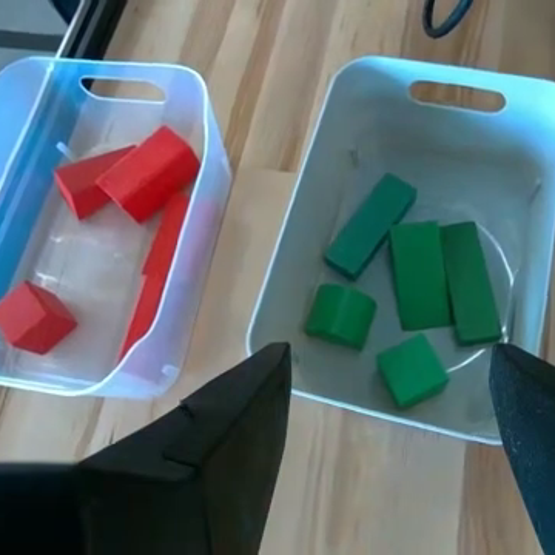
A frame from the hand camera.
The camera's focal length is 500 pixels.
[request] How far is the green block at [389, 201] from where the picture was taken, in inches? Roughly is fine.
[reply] 13 inches.
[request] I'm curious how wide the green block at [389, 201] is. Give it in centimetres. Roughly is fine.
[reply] 3 centimetres.
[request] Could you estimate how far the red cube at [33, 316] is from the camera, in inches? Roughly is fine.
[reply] 12 inches.
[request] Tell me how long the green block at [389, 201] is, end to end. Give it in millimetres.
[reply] 75 millimetres.
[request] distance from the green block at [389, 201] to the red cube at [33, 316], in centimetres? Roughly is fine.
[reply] 23 centimetres.
